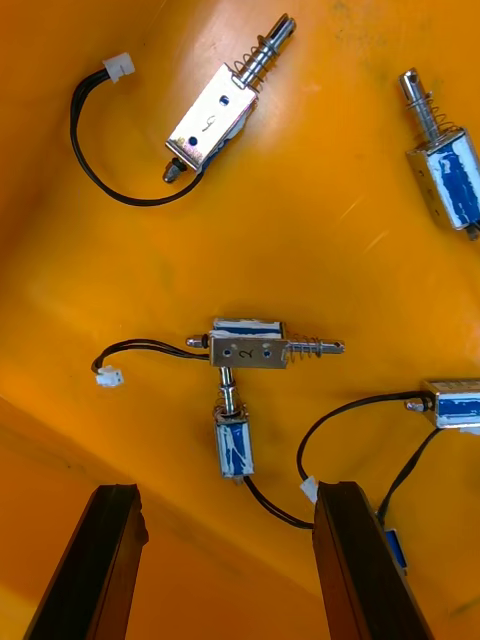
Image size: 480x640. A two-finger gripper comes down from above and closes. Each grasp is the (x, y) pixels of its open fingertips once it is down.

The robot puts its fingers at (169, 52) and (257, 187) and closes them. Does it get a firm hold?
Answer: Yes

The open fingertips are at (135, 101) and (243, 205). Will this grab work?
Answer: Yes

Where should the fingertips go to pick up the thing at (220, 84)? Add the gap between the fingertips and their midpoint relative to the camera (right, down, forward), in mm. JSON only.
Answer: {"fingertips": [[154, 107], [238, 186]], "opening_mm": 38, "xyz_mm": [-11, -56, 135]}

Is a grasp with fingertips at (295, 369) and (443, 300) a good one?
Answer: No

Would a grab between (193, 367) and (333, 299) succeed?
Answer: Yes

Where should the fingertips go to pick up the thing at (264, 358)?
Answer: [[269, 378], [281, 295]]

